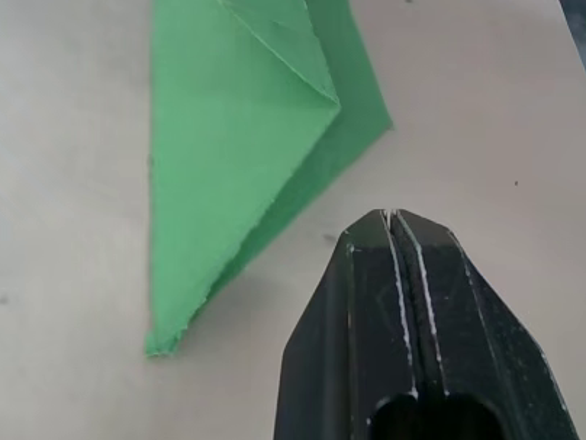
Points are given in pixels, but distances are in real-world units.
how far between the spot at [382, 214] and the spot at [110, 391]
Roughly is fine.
6 cm

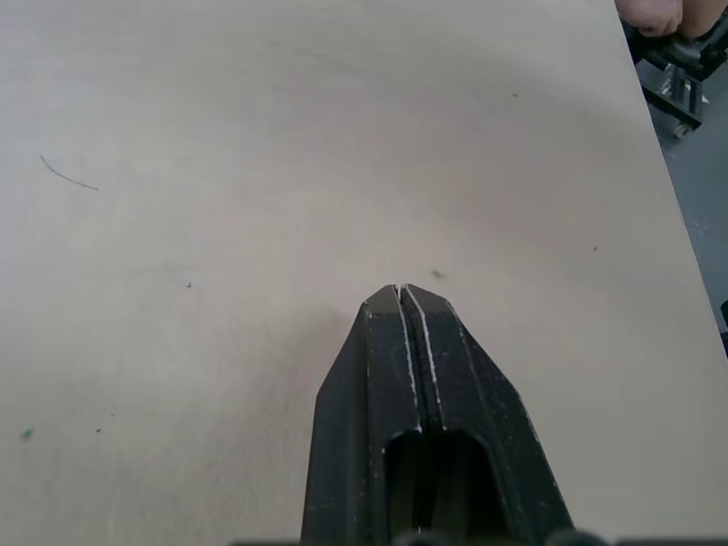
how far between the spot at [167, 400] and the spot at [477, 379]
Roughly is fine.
6 cm

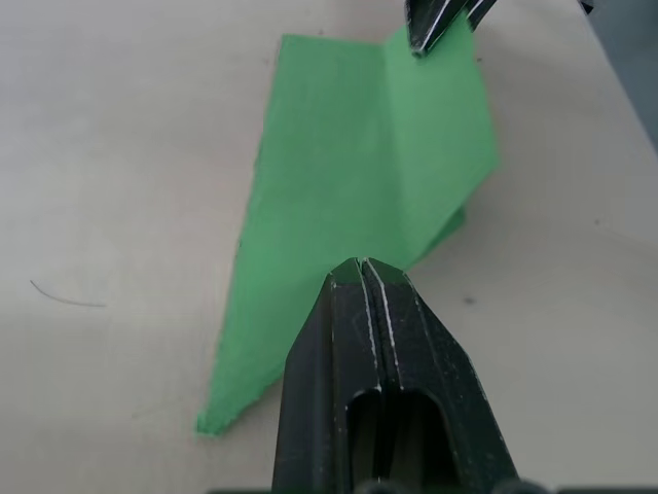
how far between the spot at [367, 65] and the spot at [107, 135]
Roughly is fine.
9 cm

